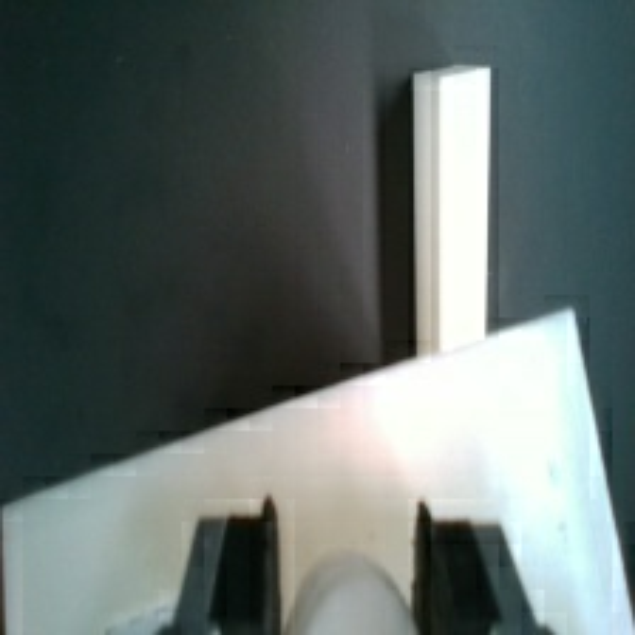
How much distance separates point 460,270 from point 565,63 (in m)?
0.081

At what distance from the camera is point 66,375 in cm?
20.1

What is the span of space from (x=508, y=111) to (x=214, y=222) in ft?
0.460

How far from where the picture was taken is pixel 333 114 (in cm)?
19.9

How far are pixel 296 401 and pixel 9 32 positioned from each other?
0.142 m

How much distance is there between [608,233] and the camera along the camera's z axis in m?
0.232

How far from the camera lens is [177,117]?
190 millimetres

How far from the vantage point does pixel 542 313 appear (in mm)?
234

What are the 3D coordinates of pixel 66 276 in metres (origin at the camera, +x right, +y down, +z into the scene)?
(-0.110, -0.009, 0.193)

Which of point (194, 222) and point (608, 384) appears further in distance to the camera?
point (608, 384)

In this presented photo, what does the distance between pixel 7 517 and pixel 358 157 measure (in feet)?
0.617

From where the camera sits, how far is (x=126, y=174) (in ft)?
0.624

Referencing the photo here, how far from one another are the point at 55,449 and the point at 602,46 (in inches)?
10.92

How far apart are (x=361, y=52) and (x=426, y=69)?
0.031 meters

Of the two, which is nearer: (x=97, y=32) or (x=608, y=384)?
(x=97, y=32)

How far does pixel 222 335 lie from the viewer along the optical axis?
208mm

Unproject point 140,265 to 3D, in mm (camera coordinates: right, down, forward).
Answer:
(-80, -12, 197)

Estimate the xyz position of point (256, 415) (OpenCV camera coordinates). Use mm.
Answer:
(-31, 27, 211)

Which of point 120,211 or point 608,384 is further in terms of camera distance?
point 608,384

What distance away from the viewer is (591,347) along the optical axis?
0.242 metres

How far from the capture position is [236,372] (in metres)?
0.213
